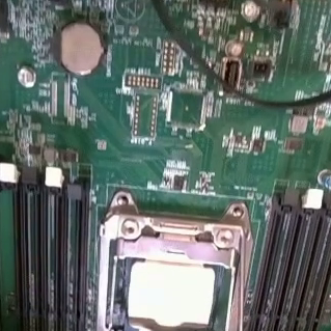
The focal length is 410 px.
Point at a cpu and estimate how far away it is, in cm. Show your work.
Pixel: (169, 289)
Endpoints: (128, 290), (212, 297)
Span in the image = sqrt((212 - 128)^2 + (297 - 290)^2) = 84 px
Real span: about 4.4 cm
Distance = focal length * real span / span in the image = 410 * 4.4 / 84 = 21.5 cm
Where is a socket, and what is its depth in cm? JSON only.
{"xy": [174, 223], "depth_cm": 19.9}
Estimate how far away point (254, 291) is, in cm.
21.3
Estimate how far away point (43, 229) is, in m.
0.20
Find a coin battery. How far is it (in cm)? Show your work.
Pixel: (82, 49)
Endpoints: (80, 19), (80, 75)
Span in the image = 75 - 19 = 56 px
Real span: about 2.2 cm
Distance = focal length * real span / span in the image = 410 * 2.2 / 56 = 16.1 cm
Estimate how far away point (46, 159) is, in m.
0.19
